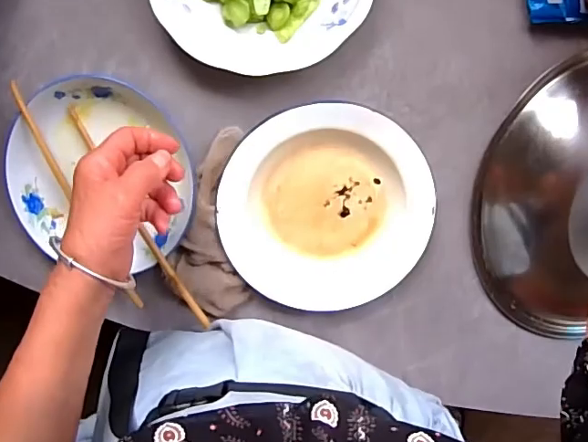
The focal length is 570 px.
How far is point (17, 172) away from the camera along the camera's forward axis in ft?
1.607

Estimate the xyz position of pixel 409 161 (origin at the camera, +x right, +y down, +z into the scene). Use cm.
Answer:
(10.3, -5.2, 49.4)

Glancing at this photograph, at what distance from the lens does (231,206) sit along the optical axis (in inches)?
19.71

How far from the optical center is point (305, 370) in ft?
1.399

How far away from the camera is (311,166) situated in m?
0.513

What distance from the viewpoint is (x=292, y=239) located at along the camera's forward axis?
0.533 meters

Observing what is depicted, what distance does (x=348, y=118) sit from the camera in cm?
49.1

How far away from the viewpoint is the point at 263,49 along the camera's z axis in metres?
0.452

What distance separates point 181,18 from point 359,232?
255mm

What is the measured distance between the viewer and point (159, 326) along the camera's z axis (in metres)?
0.578

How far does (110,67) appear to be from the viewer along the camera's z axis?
487 millimetres

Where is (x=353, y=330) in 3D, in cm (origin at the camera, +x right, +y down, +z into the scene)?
(5.9, 11.4, 57.5)

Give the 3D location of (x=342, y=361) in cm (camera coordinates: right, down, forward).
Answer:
(3.7, 11.5, 45.2)
